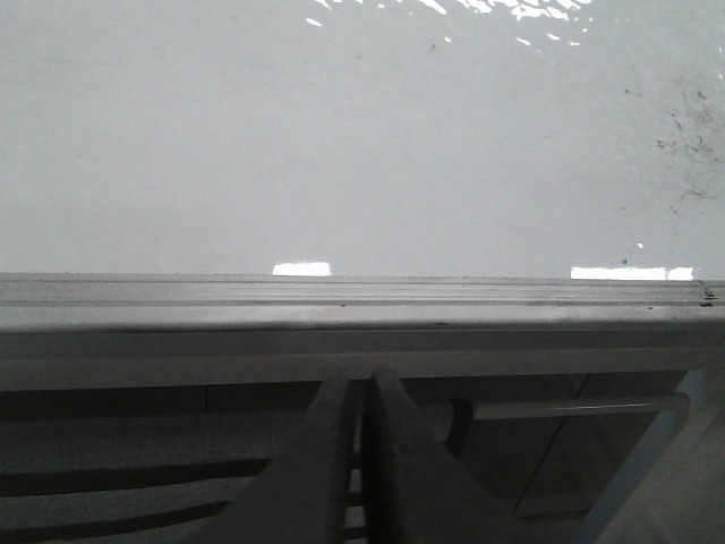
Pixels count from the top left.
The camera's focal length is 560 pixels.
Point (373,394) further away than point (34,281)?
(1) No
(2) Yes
1
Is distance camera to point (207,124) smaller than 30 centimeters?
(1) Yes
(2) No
1
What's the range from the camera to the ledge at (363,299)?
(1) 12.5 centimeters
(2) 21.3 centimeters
2
